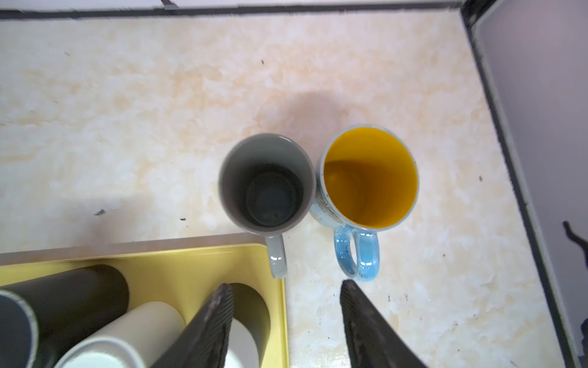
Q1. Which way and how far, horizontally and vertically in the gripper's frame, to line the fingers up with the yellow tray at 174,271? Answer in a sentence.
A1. The sideways and vertical offset from the gripper's axis to the yellow tray at 174,271 is 5.3 inches left and 4.9 inches down.

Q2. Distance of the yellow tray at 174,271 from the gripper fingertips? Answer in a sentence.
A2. The yellow tray at 174,271 sits 8.5 inches from the gripper's fingertips.

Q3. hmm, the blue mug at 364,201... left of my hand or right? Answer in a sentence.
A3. Relative to the gripper, the blue mug at 364,201 is on the right.

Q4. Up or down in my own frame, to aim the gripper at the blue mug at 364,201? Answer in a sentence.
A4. In gripper coordinates, the vertical direction toward the blue mug at 364,201 is down.

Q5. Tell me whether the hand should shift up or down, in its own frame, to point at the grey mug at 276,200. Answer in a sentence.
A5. To aim directly at the grey mug at 276,200, the end effector must shift, in its own frame, down.

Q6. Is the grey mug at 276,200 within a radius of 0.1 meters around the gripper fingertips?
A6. No.

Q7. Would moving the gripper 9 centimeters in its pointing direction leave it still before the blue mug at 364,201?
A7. Yes.

